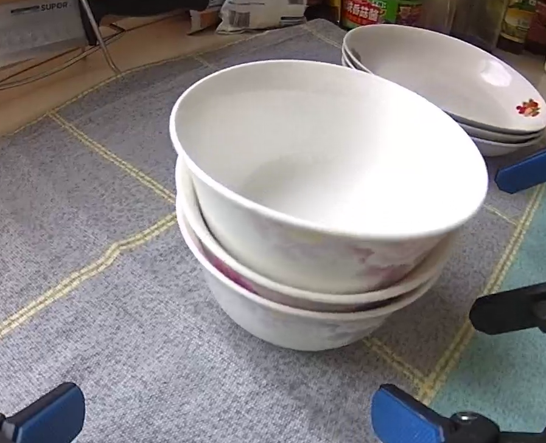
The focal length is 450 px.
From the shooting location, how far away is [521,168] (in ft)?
0.738

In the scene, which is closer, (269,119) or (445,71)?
(269,119)

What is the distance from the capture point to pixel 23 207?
9.42 inches

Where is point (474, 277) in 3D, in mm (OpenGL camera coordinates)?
(113, -28, -235)

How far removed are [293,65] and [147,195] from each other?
4.59 inches

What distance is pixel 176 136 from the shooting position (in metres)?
0.140

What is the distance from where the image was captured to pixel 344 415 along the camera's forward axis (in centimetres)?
16.9

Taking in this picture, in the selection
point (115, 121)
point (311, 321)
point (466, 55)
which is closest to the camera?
point (311, 321)

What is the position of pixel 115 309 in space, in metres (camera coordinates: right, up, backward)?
(-0.071, -0.039, -0.195)

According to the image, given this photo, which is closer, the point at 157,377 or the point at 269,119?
the point at 157,377

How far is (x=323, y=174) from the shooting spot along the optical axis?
200 millimetres

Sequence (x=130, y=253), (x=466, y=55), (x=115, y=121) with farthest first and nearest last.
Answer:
(x=466, y=55)
(x=115, y=121)
(x=130, y=253)

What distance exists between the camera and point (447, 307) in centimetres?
21.7

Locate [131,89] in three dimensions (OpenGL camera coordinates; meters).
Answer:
(-0.114, 0.112, -0.351)

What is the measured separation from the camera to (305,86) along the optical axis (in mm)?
194

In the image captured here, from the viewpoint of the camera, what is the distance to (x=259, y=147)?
19.2cm

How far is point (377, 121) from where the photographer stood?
194 mm

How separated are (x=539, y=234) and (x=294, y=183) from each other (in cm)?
18.8

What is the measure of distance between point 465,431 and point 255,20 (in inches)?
18.56

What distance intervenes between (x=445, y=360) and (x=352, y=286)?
3.59 inches

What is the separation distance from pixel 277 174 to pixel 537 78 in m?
0.526

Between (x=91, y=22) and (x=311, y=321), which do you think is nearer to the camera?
(x=311, y=321)
